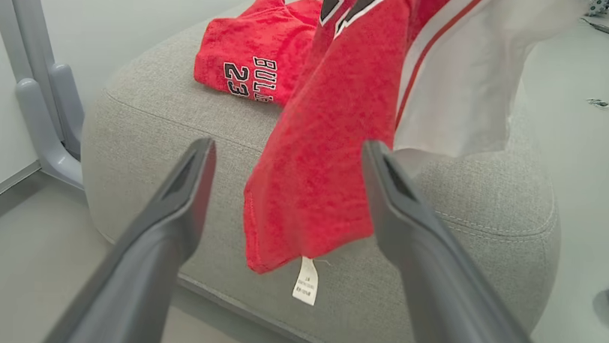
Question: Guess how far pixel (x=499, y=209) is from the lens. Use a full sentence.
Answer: The distance from the camera to pixel (x=499, y=209) comes out to 34.9 centimeters.

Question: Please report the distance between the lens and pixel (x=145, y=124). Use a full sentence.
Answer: The range from the camera to pixel (x=145, y=124) is 39.0 centimeters.

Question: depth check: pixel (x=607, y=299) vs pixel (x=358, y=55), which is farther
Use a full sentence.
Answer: Depth comparison of pixel (x=607, y=299) and pixel (x=358, y=55): the farther is pixel (x=607, y=299).

